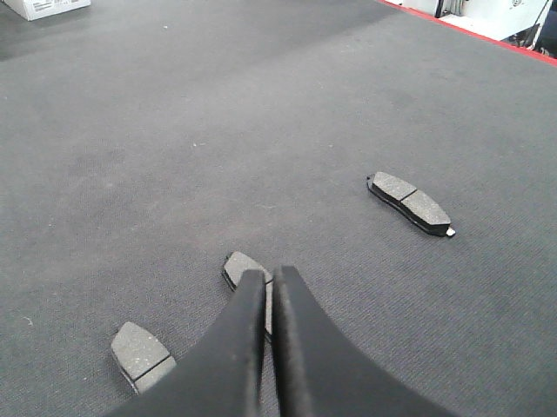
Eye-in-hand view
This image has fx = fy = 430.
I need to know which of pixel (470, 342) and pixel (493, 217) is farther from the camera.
pixel (493, 217)
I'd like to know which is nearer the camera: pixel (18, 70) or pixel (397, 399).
pixel (397, 399)
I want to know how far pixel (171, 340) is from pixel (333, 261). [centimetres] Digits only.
16.7
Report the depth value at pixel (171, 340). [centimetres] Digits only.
36.3
